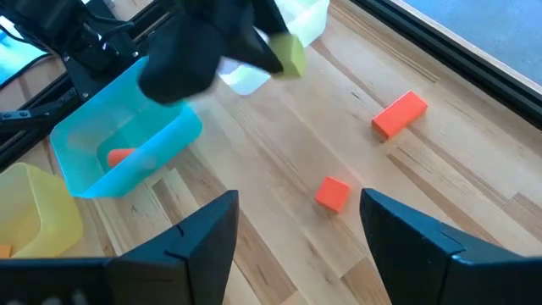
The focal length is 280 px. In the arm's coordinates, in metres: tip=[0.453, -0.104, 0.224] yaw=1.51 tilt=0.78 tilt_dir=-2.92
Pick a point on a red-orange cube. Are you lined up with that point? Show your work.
Red-orange cube: pixel (332, 195)
Where the gripper would land if lowered vertically: (338, 241)
Offset right in the picture ≈ -0.001 m
Offset up in the picture ≈ 0.047 m
Picture right, in the arm's axes = (cos(yaw), sin(yaw)) = (cos(1.51), sin(1.51)) = (0.061, 0.998)
Picture up, in the arm's axes = (-sin(yaw), cos(yaw)) = (-0.998, 0.061)
Move = offset right * picture right + offset up * picture up = -0.001 * (0.061, 0.998) + 0.047 * (-0.998, 0.061) = (-0.047, 0.002) m
Target = tip + move = (0.453, -0.104) + (-0.047, 0.002) = (0.406, -0.102) m
Distance to move = sqrt((-0.047)^2 + 0.002^2) = 0.047 m
Lined up (within 0.02 m)? 0.047 >= 0.02, so no
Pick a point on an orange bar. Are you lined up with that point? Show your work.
Orange bar: pixel (407, 108)
Where the gripper would land if lowered vertically: (338, 241)
Offset right in the picture ≈ 0.095 m
Offset up in the picture ≈ 0.150 m
Picture right, in the arm's axes = (cos(yaw), sin(yaw)) = (cos(1.51), sin(1.51)) = (0.061, 0.998)
Picture up, in the arm's axes = (-sin(yaw), cos(yaw)) = (-0.998, 0.061)
Move = offset right * picture right + offset up * picture up = 0.095 * (0.061, 0.998) + 0.150 * (-0.998, 0.061) = (-0.144, 0.104) m
Target = tip + move = (0.453, -0.104) + (-0.144, 0.104) = (0.309, 0.000) m
Distance to move = sqrt((-0.144)^2 + 0.104^2) = 0.178 m
Lined up (within 0.02 m)? 0.178 >= 0.02, so no
